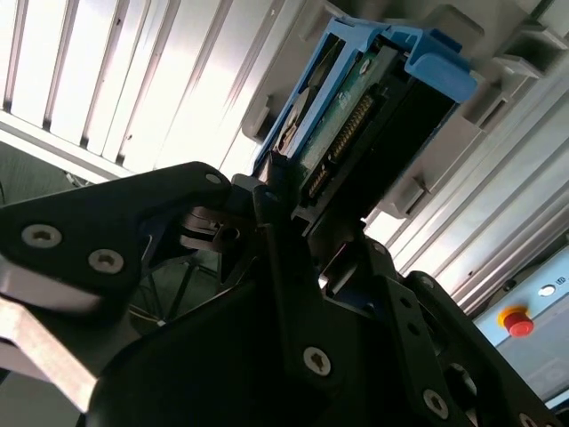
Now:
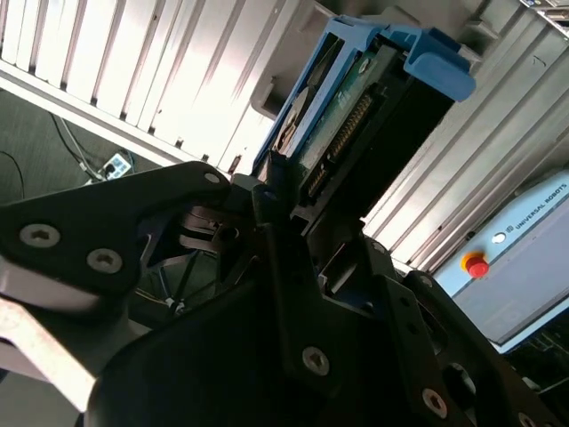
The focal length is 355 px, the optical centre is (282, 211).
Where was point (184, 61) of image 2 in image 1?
[157, 75]
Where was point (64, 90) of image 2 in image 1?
[8, 111]
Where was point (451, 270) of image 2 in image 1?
[484, 324]
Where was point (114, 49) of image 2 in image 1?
[68, 61]
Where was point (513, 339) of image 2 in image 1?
[555, 398]
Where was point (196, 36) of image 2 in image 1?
[171, 44]
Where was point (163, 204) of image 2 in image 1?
on the gripper
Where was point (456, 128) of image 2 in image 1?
[497, 159]
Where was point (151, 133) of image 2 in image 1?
[120, 164]
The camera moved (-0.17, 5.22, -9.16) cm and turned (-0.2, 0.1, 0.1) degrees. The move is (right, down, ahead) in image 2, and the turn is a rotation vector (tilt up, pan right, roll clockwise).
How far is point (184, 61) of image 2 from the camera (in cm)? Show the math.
Match in image 1: (157, 75)
Lens distortion: small
With the camera's turn undone = (157, 75) rotated by (0.2, -0.1, -0.1) degrees = (156, 74)
Parallax in x = 156 - 184 = -28 px
Pixels from centre = 156 - 282 = -126 px
Depth = (focal length · move right - pixels from centre · move ahead) / parallax = (355 · (-0.17) - (-126) · (-9.16)) / (-28) = (-60.35 - 1154.16) / (-28) = -1214.51 / (-28) = 43.4 cm
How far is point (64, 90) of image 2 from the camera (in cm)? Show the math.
Match in image 1: (8, 111)
Lens distortion: small
With the camera's turn undone = (8, 111) rotated by (0.2, -0.1, -0.1) degrees = (7, 110)
Parallax in x = 7 - 64 = -57 px
Pixels from centre = 7 - 282 = -275 px
Depth = (focal length · move right - pixels from centre · move ahead) / parallax = (355 · (-0.17) - (-275) · (-9.16)) / (-57) = (-60.35 - 2519) / (-57) = -2579.35 / (-57) = 45.3 cm
